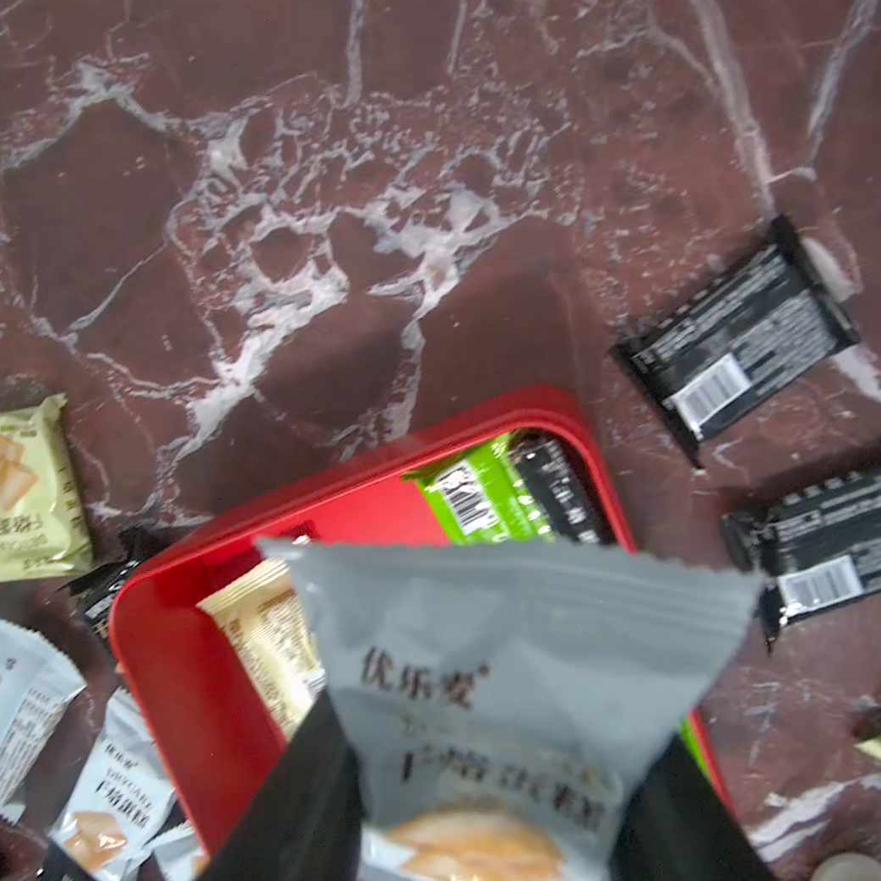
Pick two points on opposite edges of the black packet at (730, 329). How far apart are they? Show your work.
True size: about 4.5 cm
Edges: (701, 292), (779, 391)
Size in pixels = sqrt((779 - 701)^2 + (391 - 292)^2) = 126 px
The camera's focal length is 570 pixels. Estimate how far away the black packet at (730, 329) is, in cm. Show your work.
Distance from the camera = focal length * true size / size in pixels = 570 * 4.5 / 126 = 20.4 cm
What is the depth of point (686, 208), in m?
0.22
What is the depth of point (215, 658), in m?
0.24
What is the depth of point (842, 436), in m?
0.22
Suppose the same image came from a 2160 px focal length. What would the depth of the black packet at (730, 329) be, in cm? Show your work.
Distance from the camera = focal length * true size / size in pixels = 2160 * 4.5 / 126 = 77.1 cm
